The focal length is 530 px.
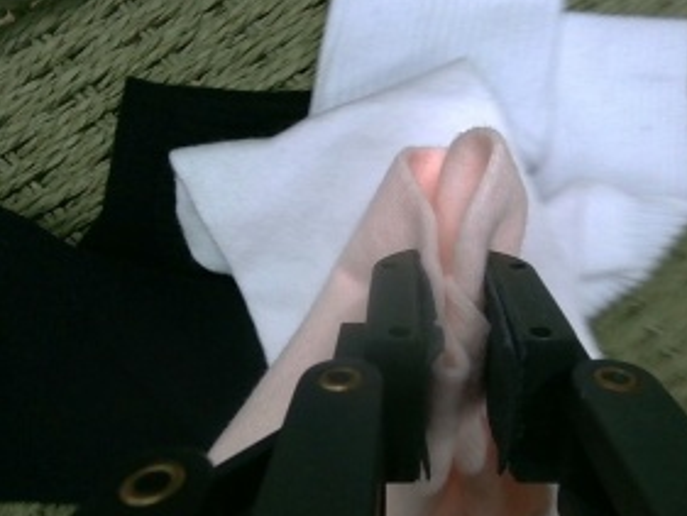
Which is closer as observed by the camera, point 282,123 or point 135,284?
point 135,284

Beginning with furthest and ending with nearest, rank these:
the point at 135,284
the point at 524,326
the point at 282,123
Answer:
the point at 282,123
the point at 135,284
the point at 524,326

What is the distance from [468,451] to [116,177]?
4.68 inches

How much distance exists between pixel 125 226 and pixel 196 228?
2.1 cm

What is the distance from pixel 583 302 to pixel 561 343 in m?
0.081

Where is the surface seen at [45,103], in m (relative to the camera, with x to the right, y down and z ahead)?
(-0.087, -0.045, 0.165)

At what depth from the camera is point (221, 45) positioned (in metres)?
0.167

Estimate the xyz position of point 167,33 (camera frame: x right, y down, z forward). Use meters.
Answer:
(-0.053, -0.068, 0.167)

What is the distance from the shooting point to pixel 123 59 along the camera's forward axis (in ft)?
0.544

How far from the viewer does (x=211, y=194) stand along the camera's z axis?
0.139 m

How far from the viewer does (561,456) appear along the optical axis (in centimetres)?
7.6

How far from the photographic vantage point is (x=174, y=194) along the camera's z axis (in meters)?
0.151

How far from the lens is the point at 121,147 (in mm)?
154

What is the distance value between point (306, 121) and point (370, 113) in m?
0.016

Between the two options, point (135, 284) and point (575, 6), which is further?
point (575, 6)

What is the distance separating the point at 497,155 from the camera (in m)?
0.103

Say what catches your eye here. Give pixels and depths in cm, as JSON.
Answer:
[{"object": "white sock", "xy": [614, 125], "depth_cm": 16.1}, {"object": "black sock", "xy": [28, 336], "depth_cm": 14.3}, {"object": "pale pink sock", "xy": [468, 226], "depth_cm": 9.9}]

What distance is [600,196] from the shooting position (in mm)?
139
